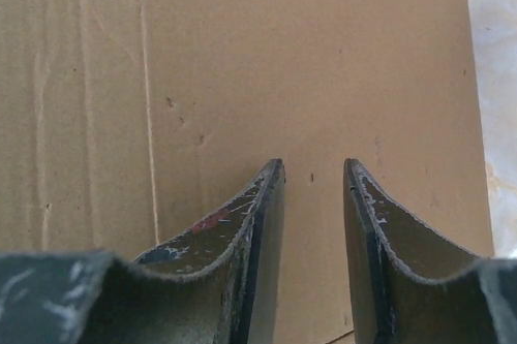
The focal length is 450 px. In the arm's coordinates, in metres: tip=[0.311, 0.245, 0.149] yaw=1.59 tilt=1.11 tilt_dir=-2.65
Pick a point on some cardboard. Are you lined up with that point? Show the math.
Cardboard: at (175, 18)
Spot straight below the gripper: (465, 154)
Gap right in the image: about -0.023 m
Gap up in the image: about 0.046 m
Image right, in the arm's axes = (cos(yaw), sin(yaw)) = (cos(1.59), sin(1.59)) = (-0.019, 1.000)
Image up, in the arm's axes = (-sin(yaw), cos(yaw)) = (-1.000, -0.019)
Move = gap right * image right + gap up * image up = -0.023 * (-0.019, 1.000) + 0.046 * (-1.000, -0.019) = (-0.046, -0.024) m
Target = tip + move = (0.311, 0.245) + (-0.046, -0.024) = (0.265, 0.221) m
Length of the move = sqrt((-0.046)^2 + (-0.024)^2) = 0.052 m
Lined up (within 0.02 m)? 0.052 >= 0.02, so no
